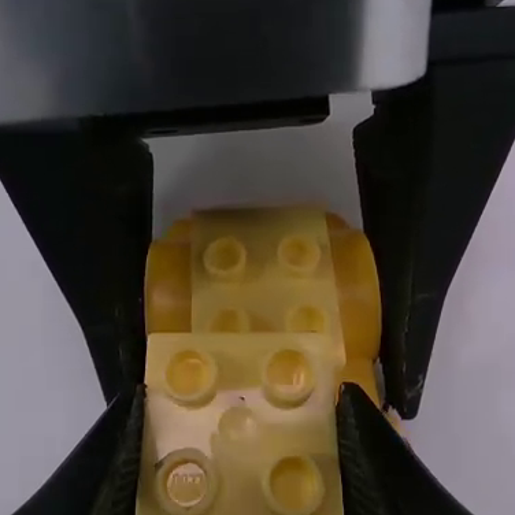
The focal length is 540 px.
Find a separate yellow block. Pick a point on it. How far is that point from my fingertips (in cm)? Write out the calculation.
Where the fingertips would meet: pixel (243, 418), depth ~ 9.5 cm
Separate yellow block: pixel (252, 434), depth ~ 7.4 cm
Ahead = object depth - fingertip depth = 7.4 - 9.5 = -2.1 cm
Right of the fingertips ~ 0.1 cm
Down from the fingertips ~ -0.5 cm
Distance = sqrt(ahead**2 + right**2 + down**2) = sqrt((-2.1)**2 + 0.1**2 + (-0.5)**2) = 2.2 cm
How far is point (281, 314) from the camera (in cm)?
11.0
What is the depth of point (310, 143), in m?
0.185
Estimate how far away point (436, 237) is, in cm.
10.7
